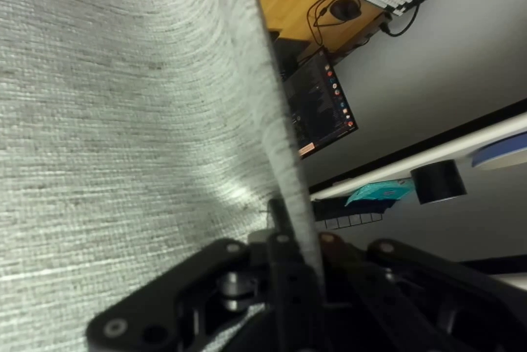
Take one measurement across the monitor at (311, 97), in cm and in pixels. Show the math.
Actual size ≈ 31.1 cm
Edge pixels: (299, 66), (330, 143)
Size in the image = √((330 − 299)² + (143 − 66)²) = 83 px
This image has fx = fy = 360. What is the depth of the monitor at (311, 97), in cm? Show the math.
Depth = focal length × actual size / size in the image = 360 × 31.1 / 83 = 134.9 cm
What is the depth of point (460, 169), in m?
1.007
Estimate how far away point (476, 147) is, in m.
0.866
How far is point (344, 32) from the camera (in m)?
1.386
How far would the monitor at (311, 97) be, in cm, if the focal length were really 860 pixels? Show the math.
Depth = focal length × actual size / size in the image = 860 × 31.1 / 83 = 322.2 cm
